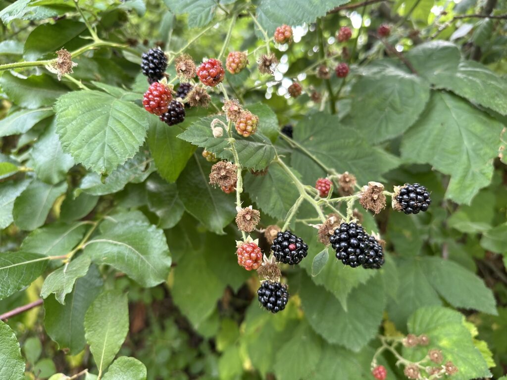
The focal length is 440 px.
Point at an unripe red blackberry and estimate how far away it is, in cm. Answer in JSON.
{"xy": [157, 99], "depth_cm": 26.0}
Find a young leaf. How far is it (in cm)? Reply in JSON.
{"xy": [107, 326], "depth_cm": 28.1}
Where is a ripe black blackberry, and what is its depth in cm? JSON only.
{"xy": [414, 198], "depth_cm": 23.7}
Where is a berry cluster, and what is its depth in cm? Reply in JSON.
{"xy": [356, 247], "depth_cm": 22.9}
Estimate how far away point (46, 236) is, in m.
0.32
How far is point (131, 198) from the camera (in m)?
0.35
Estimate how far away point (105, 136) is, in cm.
26.3
